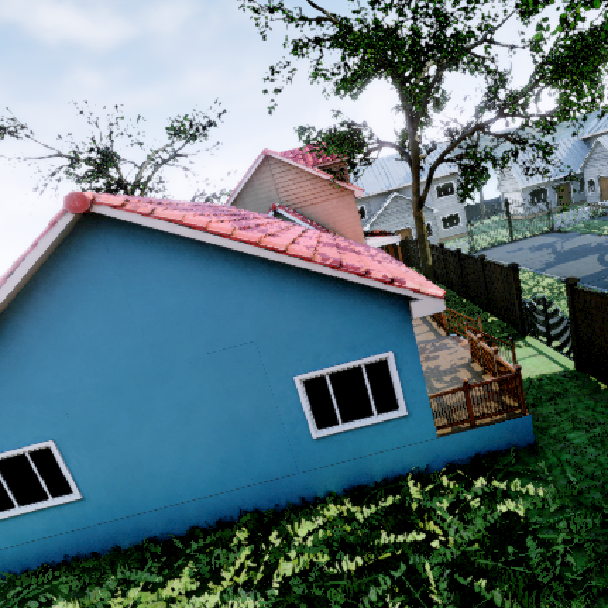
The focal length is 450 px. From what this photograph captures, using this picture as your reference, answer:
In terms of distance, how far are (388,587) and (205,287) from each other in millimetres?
6122

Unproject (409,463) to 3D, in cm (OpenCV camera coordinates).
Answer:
(226, 339, 911)

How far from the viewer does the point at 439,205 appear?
1760 inches

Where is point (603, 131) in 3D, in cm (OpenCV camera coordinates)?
(2793, -1593, 4132)

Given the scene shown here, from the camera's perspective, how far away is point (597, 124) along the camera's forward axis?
143 ft

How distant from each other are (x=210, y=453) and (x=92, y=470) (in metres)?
2.45

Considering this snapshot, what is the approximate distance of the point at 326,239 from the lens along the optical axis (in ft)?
46.0

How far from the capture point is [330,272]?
8146 millimetres

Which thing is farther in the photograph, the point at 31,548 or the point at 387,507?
the point at 31,548

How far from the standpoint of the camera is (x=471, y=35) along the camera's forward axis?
57.1 feet

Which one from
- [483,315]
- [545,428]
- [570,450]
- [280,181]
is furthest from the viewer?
[280,181]

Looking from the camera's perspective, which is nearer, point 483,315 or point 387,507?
point 387,507

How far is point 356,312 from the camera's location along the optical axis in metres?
8.56

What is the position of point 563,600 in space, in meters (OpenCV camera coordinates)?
(3.43, 3.91, 5.27)

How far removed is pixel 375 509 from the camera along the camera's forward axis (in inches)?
350

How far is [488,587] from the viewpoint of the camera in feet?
20.0

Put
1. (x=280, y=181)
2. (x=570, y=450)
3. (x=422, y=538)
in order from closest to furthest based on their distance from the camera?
1. (x=422, y=538)
2. (x=570, y=450)
3. (x=280, y=181)

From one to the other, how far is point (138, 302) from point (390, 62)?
49.4 feet

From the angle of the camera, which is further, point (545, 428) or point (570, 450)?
point (545, 428)

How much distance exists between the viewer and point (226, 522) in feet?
31.4

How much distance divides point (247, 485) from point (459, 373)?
6.25 meters

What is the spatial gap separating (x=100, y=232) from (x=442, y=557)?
8221 mm

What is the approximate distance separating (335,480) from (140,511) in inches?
165
